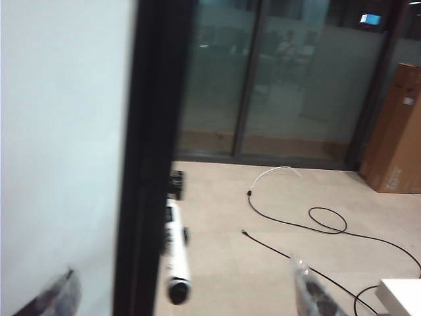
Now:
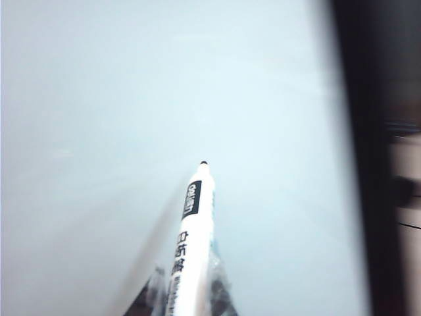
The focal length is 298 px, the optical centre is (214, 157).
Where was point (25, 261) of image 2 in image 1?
out of view
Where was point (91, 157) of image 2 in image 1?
out of view
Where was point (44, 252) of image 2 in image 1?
out of view
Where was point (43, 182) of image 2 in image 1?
out of view
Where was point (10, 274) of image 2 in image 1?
out of view
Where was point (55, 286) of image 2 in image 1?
out of view
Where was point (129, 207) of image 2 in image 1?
out of view
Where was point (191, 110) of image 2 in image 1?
out of view
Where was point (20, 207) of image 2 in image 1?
out of view
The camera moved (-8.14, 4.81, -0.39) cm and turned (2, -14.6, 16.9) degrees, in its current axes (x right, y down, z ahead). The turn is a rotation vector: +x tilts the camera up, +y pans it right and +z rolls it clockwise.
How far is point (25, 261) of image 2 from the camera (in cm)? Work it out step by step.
In image 1: out of view, so can't triangulate
Depth: about 24.9 cm
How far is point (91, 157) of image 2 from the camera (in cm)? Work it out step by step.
In image 1: out of view, so can't triangulate
Depth: about 22.9 cm
